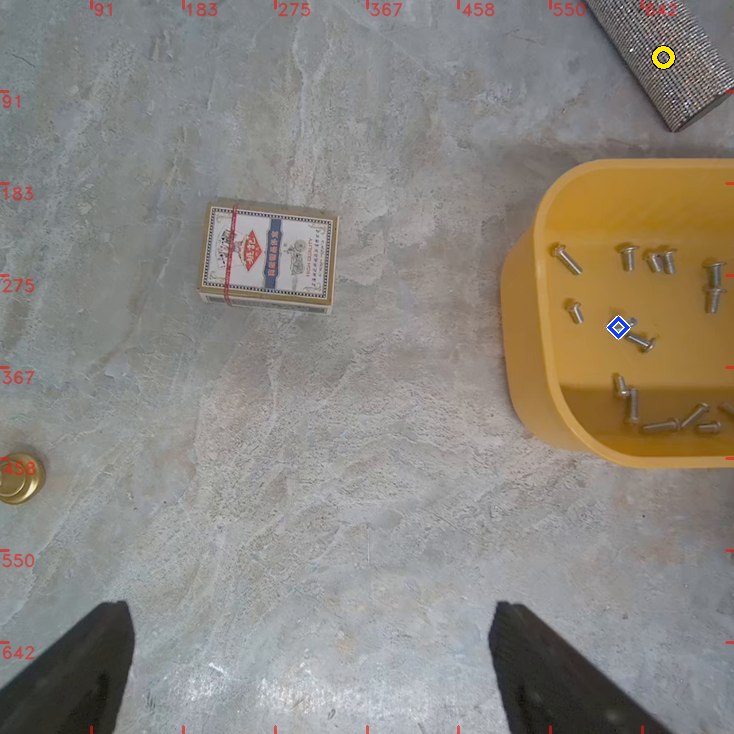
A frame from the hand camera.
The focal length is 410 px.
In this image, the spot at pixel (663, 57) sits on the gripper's right.
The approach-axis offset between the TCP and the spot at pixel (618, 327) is 204 mm.
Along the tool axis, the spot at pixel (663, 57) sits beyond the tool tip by 290 mm.
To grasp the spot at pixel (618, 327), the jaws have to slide right.
